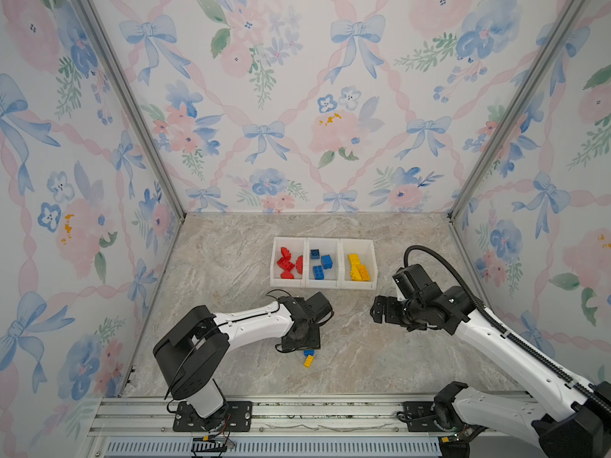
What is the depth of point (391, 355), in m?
0.862
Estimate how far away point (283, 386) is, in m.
0.807
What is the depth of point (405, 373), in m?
0.833
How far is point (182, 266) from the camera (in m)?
1.063
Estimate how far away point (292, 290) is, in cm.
100.3
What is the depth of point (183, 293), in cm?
99.1
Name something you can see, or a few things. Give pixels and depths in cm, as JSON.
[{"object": "blue lego brick", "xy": [327, 260], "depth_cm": 105.2}, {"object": "blue lego brick", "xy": [319, 274], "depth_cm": 101.8}, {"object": "yellow lego brick", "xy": [355, 260], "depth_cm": 106.0}, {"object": "long red lego brick", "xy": [285, 262], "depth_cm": 105.1}, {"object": "small red lego brick", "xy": [287, 274], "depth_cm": 103.5}, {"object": "red curved lego brick", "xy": [286, 256], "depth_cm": 106.9}]
